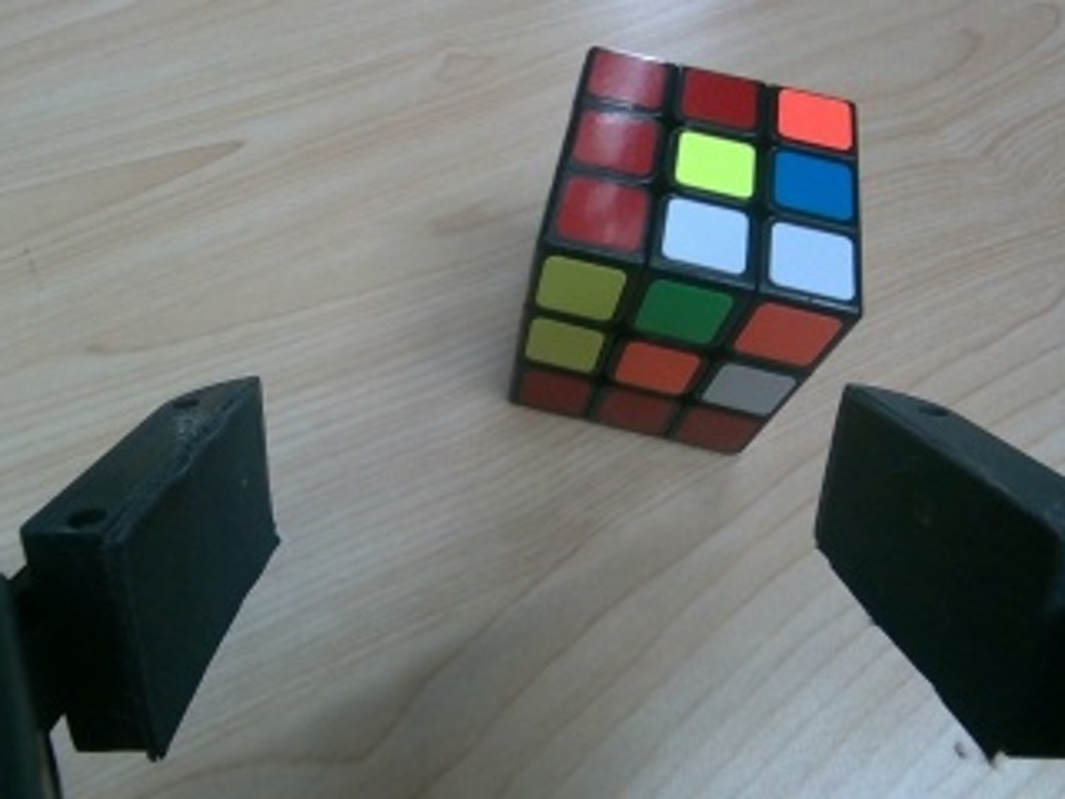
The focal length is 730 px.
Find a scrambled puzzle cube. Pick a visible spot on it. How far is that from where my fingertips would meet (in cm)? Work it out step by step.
Where the fingertips would meet: pixel (541, 448), depth ~ 11.4 cm
Scrambled puzzle cube: pixel (693, 307), depth ~ 12.7 cm
Forward = object depth - fingertip depth = 12.7 - 11.4 = 1.3 cm
Right of the fingertips ~ 2.8 cm
Down from the fingertips ~ -2.4 cm
Total distance = sqrt(forward**2 + right**2 + down**2) = sqrt(1.3**2 + 2.8**2 + (-2.4)**2) = 3.9 cm
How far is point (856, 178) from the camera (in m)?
0.135
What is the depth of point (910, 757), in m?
0.139
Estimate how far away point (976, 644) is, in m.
0.073
